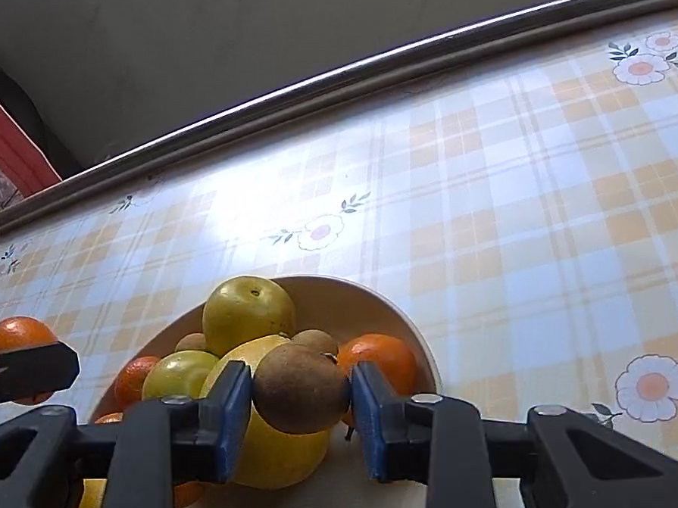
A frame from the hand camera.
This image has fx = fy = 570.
Which of the yellow-green round fruit at (248, 308) and the brown kiwi at (302, 393) is at the front, depth-wise? The brown kiwi
Teleop here, how wide is the brown kiwi at (302, 393) so I can set the jaws? Use mm. No need to be exact. 23 millimetres
Judging from the image, how far is the brown kiwi at (302, 393) from the yellow-green round fruit at (248, 308)? Use mm. No need to be exact. 140 millimetres
